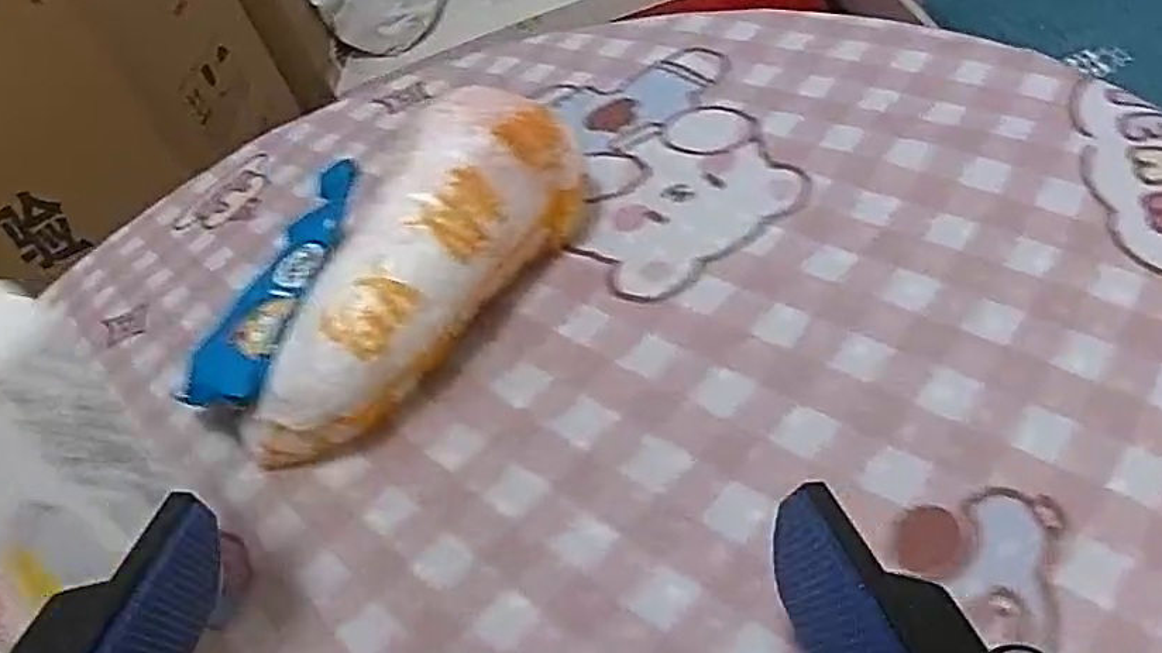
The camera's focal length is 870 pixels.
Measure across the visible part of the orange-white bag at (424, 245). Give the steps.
Real size ≈ 12.3 cm
Endpoints: (249, 420), (555, 115)
Apparent size = √((555 − 249)² + (420 − 115)²) = 432 px
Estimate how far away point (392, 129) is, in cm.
37.0
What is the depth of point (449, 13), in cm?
132.5
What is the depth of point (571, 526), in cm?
18.8
